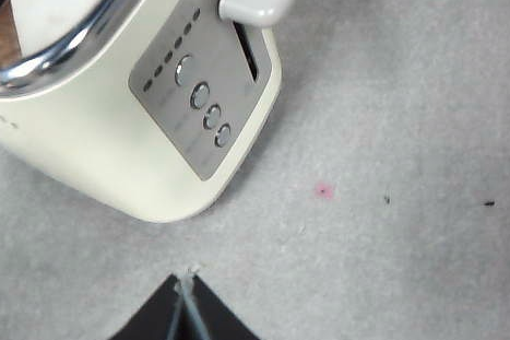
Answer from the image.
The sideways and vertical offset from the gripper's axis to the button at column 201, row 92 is 0.2 in to the right and 1.2 in up.
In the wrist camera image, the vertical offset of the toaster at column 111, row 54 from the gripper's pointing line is 2.1 in up.
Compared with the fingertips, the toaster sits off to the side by 1.2 in to the left.
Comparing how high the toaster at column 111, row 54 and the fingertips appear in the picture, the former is higher.
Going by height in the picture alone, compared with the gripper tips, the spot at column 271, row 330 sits lower.
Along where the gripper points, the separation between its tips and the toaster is 2.9 in.
